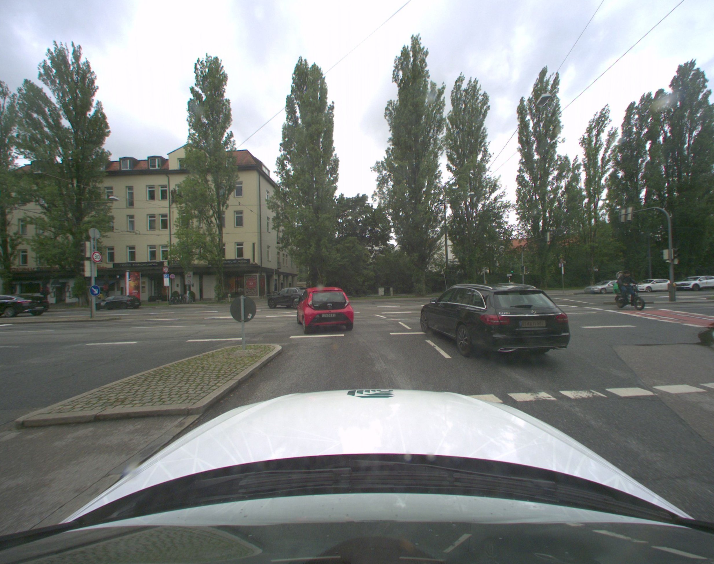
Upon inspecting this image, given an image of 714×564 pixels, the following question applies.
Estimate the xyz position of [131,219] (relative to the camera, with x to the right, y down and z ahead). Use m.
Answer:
(-31.44, -8.64, 40.44)

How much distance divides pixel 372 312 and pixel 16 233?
151 feet

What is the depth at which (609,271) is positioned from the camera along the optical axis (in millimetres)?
37085

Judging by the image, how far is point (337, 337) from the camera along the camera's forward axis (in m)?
8.21

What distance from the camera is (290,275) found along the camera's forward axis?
5650cm

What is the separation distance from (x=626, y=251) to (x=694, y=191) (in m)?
10.1

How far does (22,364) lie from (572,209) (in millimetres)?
44437

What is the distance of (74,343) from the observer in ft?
29.2

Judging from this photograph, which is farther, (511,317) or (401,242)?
(401,242)

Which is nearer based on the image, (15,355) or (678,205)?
(15,355)

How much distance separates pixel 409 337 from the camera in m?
7.75

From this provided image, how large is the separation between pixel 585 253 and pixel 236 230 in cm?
4873

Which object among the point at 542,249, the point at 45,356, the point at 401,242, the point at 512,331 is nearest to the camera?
the point at 512,331

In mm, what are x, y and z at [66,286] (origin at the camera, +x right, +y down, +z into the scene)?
(-39163, 644, 39371)

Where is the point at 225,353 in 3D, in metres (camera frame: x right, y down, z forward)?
(-2.86, 1.55, 6.22)

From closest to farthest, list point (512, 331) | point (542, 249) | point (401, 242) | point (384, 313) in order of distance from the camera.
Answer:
point (512, 331) < point (384, 313) < point (401, 242) < point (542, 249)

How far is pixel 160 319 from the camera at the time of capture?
1490 centimetres

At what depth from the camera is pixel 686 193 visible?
1393 inches

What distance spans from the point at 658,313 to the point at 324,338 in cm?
1303

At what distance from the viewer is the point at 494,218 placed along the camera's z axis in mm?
34491

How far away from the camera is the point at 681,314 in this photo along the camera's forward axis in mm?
10344

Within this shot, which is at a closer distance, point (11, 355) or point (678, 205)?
point (11, 355)

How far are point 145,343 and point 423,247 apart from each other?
2763 centimetres
